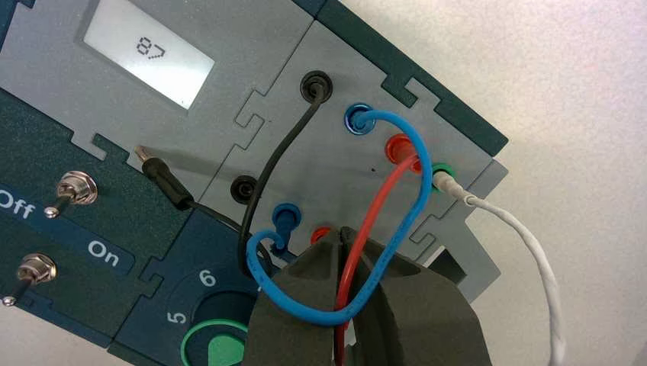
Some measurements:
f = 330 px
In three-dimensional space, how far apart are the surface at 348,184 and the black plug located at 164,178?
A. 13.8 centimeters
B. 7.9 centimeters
B
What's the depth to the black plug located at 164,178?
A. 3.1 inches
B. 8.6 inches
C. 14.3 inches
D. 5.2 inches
D
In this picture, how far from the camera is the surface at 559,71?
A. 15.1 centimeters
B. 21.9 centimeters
B
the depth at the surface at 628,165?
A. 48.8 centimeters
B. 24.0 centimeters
B
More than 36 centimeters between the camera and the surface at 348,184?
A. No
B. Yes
A
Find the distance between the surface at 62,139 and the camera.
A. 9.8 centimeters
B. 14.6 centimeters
B
